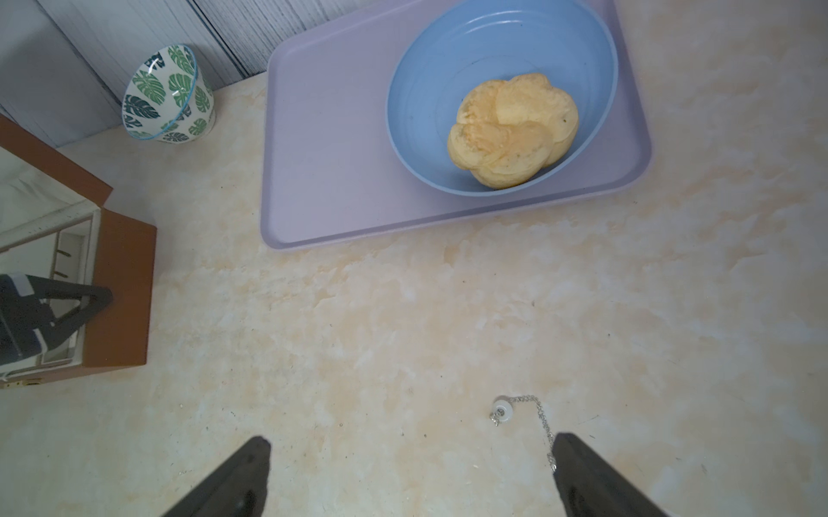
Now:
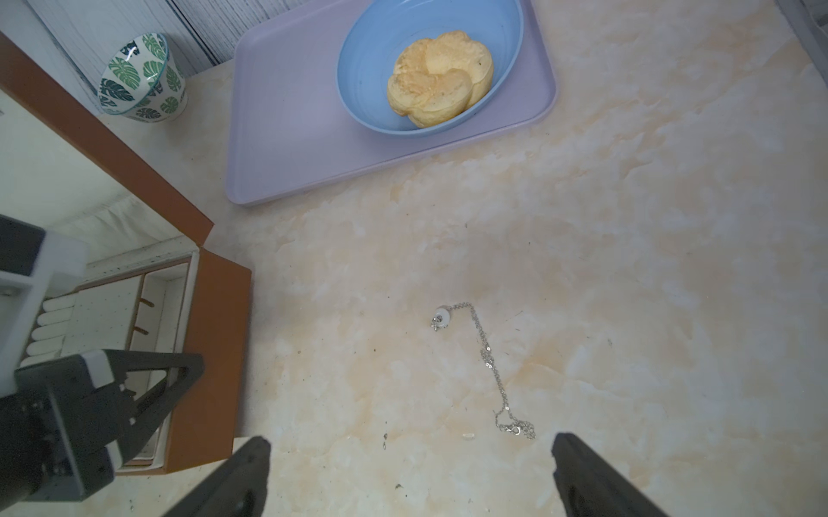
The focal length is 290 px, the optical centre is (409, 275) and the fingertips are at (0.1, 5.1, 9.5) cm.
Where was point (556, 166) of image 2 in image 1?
[645, 245]
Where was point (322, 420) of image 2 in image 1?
[366, 506]
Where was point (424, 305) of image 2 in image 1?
[483, 392]
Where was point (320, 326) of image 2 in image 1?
[364, 398]
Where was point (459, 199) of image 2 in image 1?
[525, 271]
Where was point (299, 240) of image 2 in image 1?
[340, 296]
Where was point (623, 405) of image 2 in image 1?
out of view
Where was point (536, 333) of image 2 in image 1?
[614, 445]
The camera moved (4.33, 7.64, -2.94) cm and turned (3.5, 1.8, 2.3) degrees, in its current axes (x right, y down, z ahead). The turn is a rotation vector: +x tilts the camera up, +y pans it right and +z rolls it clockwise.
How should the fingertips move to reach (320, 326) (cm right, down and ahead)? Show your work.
Same point in image 1: (364, 398)
Lens distortion: small
Corrected for the turn = (364, 398) rotated by (-3.5, -1.8, -2.3) degrees = (359, 422)
Disparity in y = 422 - 326 = 96 px
Pixels from centre = 422 - 275 = 147 px
Depth = (focal length * move down - pixels from centre * move ahead) / disparity = (290 * 7.64 - 147 * (-2.94)) / 96 = (2215.6 - (-432.18)) / 96 = 2647.78 / 96 = 27.6 cm
Right of the camera ~ -8.5 cm
Down from the camera ~ 4.5 cm
From the fingertips = (right, down, depth) - fingertips = (-8.5, 4.5, 27.6) - (0.1, 5.1, 9.5) = (-8.6, -0.6, 18.1) cm
Would the fingertips close on that exact spot? no
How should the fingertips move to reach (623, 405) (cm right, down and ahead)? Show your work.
Same point in image 1: out of view, so can't triangulate
Depth ~ 20.9 cm
Right of the camera ~ 15.5 cm
Down from the camera ~ 8.7 cm
From the fingertips = (right, down, depth) - fingertips = (15.5, 8.7, 20.9) - (0.1, 5.1, 9.5) = (15.4, 3.6, 11.4) cm
Would the fingertips close on that exact spot? no
